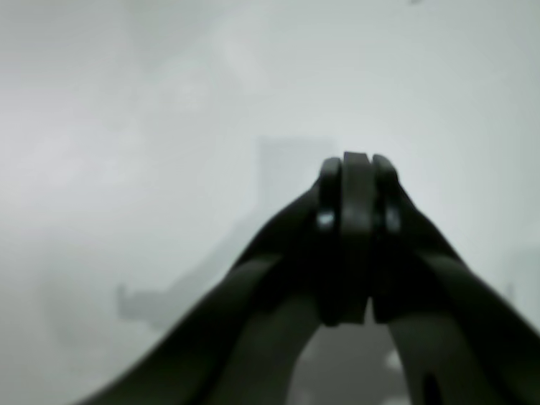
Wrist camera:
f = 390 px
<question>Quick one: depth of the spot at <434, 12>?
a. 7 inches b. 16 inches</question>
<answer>a</answer>
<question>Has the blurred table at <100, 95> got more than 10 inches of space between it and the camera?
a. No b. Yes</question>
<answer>a</answer>
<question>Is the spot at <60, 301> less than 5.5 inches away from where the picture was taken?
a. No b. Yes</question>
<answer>a</answer>
